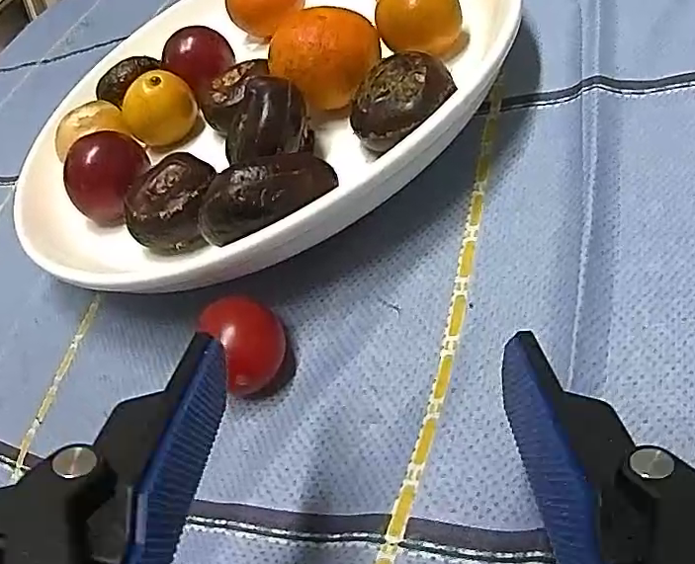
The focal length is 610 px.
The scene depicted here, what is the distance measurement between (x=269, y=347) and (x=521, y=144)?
0.113 meters

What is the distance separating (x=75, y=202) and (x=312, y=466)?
0.531 ft

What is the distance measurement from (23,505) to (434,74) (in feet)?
0.587

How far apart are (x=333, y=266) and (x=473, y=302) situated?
53mm

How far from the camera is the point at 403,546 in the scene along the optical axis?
0.466ft

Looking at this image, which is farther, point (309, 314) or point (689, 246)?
point (309, 314)

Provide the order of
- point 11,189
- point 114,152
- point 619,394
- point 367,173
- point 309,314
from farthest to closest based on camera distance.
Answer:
point 11,189 → point 114,152 → point 309,314 → point 367,173 → point 619,394

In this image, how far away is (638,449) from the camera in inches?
3.15

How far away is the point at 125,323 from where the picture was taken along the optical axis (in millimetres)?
233

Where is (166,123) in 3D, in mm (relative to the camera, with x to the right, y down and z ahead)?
(-85, -72, 268)

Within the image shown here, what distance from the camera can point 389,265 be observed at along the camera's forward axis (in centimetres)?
19.9

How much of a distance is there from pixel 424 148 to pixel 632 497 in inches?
4.93

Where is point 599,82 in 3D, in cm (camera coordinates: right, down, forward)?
(9.6, -7.3, 20.7)

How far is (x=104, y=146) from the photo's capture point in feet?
0.792

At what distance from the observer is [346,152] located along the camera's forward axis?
0.230m

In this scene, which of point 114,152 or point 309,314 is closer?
point 309,314

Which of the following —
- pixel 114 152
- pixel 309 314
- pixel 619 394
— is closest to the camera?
pixel 619 394

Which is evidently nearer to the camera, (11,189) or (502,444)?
(502,444)

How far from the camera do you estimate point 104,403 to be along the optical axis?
21.1 cm

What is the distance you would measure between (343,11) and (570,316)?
0.493 feet

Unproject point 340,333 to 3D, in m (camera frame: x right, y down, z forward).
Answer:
(-0.002, 0.016, 0.192)

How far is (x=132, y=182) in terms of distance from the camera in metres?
0.248

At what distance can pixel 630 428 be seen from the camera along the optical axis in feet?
0.448
